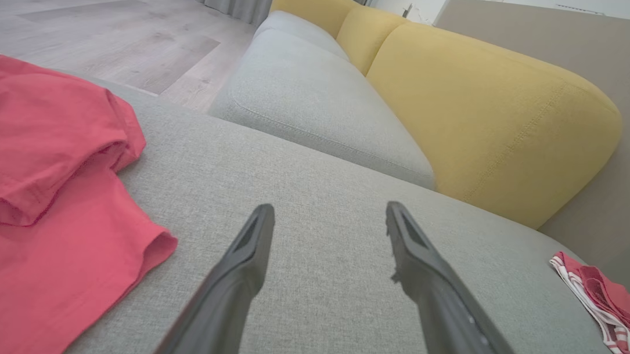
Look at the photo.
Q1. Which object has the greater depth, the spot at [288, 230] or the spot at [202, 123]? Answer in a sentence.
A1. Measured from the camera, the farther of the spot at [288, 230] and the spot at [202, 123] is the spot at [202, 123].

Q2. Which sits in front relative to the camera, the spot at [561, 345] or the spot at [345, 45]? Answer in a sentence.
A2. Between the spot at [561, 345] and the spot at [345, 45], the one closer to the camera is the spot at [561, 345].

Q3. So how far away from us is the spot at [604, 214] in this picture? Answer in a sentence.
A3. Seen from the camera, the spot at [604, 214] lies at a depth of 63.6 cm.

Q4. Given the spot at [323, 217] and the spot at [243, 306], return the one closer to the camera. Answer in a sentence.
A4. Of the spot at [323, 217] and the spot at [243, 306], nearest the camera position is the spot at [243, 306].

